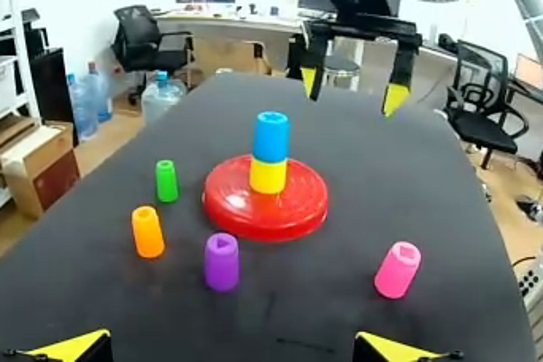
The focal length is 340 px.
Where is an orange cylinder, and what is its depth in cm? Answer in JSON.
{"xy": [148, 234], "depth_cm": 36.2}
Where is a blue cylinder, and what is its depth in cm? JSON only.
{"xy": [272, 123], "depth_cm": 39.9}
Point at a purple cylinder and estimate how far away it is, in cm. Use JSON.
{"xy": [223, 245], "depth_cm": 33.9}
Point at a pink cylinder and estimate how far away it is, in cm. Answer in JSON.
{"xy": [399, 269], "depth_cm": 31.9}
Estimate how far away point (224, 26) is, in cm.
245.9
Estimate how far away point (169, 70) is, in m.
2.27
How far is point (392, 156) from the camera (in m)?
0.60
